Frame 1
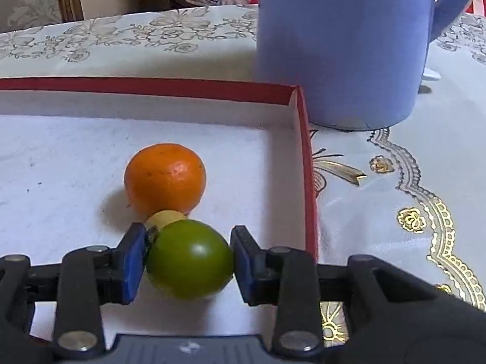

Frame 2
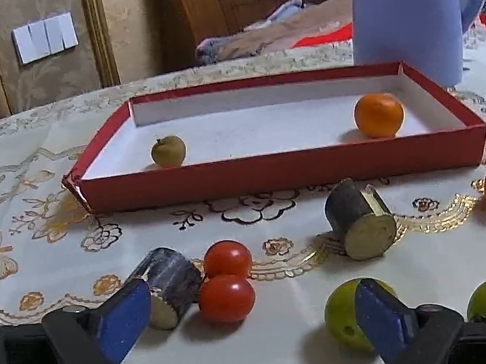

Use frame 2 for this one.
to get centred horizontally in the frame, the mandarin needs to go left.
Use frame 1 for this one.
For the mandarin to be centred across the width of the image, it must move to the right.
